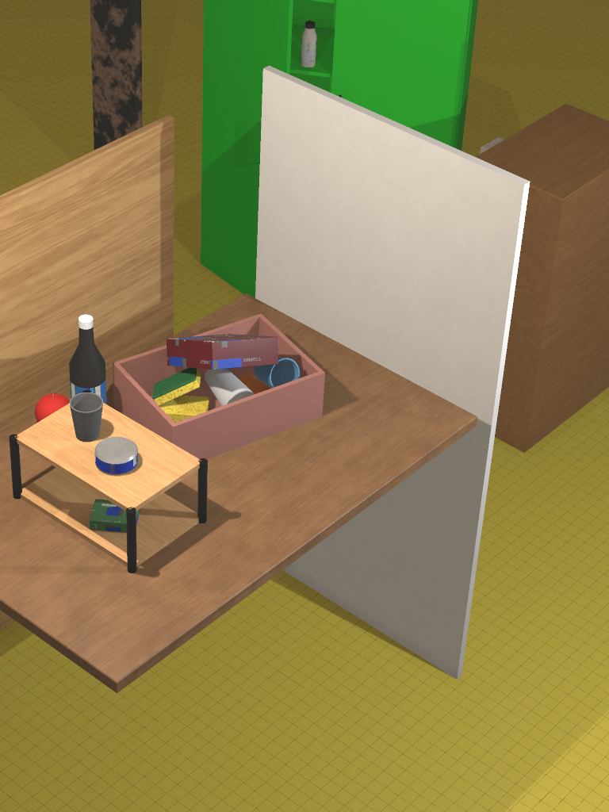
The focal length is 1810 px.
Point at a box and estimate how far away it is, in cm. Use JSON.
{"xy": [222, 351], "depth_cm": 381.4}
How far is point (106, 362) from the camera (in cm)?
449.6
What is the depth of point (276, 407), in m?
3.903
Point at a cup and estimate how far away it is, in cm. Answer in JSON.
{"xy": [226, 386], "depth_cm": 390.8}
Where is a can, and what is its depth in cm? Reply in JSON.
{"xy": [116, 455], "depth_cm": 356.1}
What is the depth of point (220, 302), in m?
5.869
